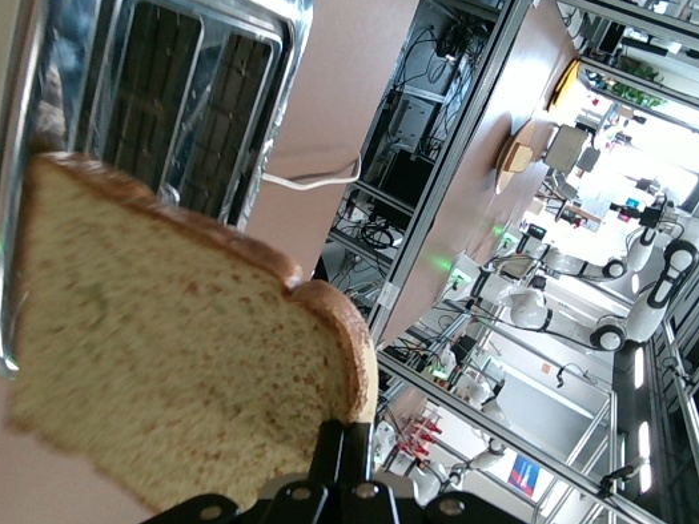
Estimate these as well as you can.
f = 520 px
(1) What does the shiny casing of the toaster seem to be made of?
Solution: It seems to be made of polished metal.
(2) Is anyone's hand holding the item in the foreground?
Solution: No, it is held by a black gripper.
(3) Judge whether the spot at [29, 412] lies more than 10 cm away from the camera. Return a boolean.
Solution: true
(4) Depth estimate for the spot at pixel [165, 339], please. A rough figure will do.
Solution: About 19 cm from the camera.
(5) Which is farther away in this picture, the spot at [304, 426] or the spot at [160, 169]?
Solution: The farther one is the spot at [160, 169].
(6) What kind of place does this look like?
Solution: It looks like a robotics lab or workshop, with robot arms, metal frames and long tables.
